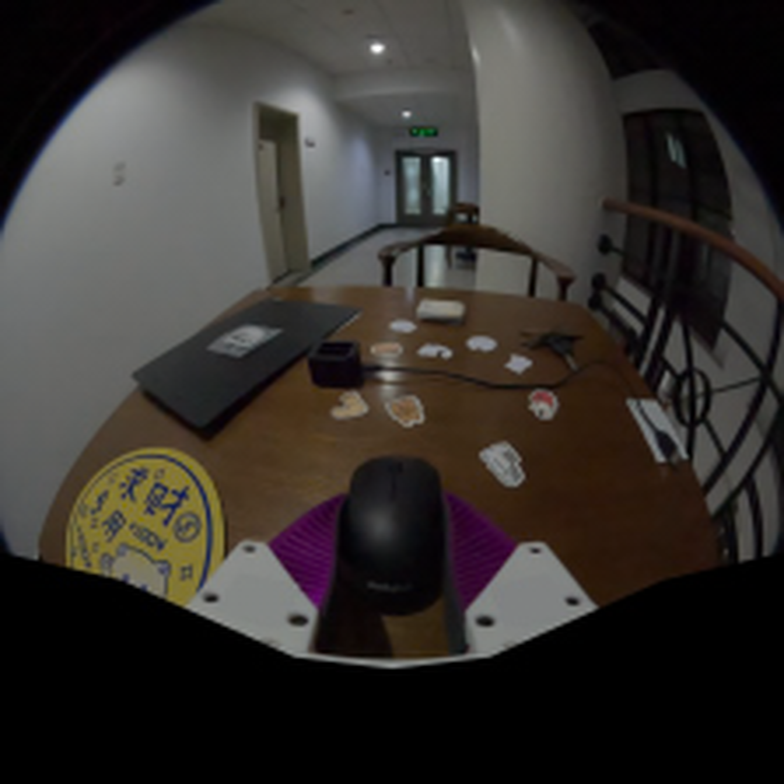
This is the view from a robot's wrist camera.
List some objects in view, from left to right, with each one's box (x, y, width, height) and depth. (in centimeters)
- black laptop: [133, 301, 227, 137], 31.9 cm
- paper sticker: [206, 326, 74, 31], 39.1 cm
- small black box: [308, 343, 56, 45], 30.4 cm
- paper sticker: [332, 392, 36, 28], 29.3 cm
- wooden chair: [378, 224, 196, 77], 106.6 cm
- paper sticker: [385, 396, 39, 31], 28.3 cm
- paper sticker: [416, 343, 36, 17], 37.0 cm
- wooden chair: [444, 203, 36, 59], 344.0 cm
- paper sticker: [466, 336, 31, 18], 38.2 cm
- paper sticker: [480, 441, 45, 45], 23.1 cm
- paper sticker: [504, 354, 28, 20], 34.8 cm
- paper sticker: [528, 388, 32, 32], 28.3 cm

